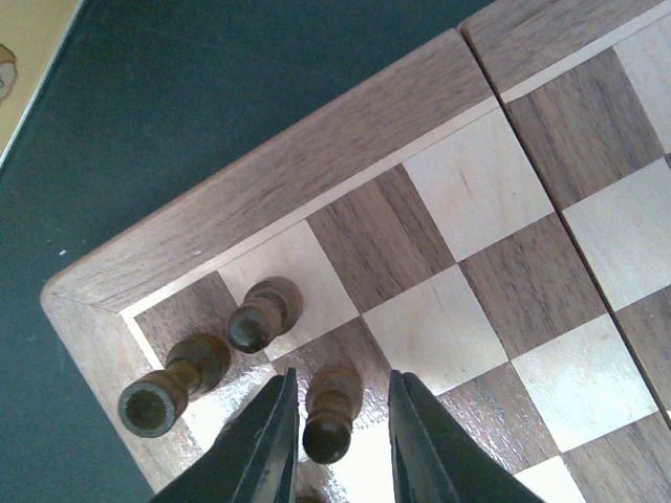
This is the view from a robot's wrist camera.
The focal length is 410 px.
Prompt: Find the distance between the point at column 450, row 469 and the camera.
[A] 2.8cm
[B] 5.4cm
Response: [B] 5.4cm

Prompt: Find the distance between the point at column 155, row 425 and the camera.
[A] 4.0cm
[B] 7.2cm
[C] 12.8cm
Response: [B] 7.2cm

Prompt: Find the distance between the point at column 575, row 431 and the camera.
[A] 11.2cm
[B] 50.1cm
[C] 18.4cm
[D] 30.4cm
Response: [A] 11.2cm

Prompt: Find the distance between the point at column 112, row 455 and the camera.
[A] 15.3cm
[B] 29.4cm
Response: [A] 15.3cm

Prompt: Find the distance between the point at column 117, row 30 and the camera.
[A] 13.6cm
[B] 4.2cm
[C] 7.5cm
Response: [A] 13.6cm

